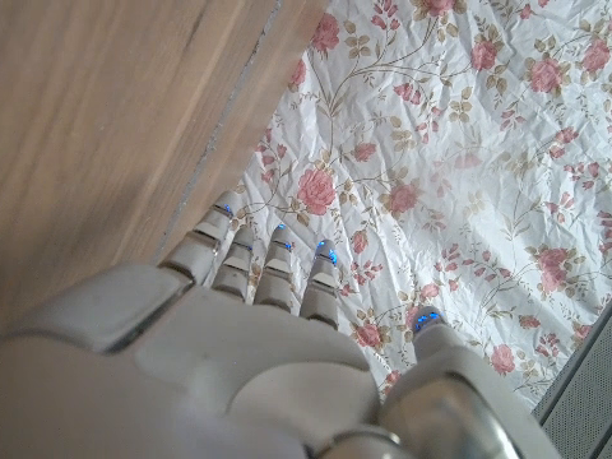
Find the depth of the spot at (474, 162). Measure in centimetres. About 57.4cm
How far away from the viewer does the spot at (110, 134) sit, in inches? About 5.8in
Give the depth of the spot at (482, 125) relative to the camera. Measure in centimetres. About 56.4cm
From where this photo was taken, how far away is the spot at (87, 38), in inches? About 4.3in
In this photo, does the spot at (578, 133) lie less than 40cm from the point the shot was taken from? No
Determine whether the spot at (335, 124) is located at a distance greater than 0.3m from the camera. Yes
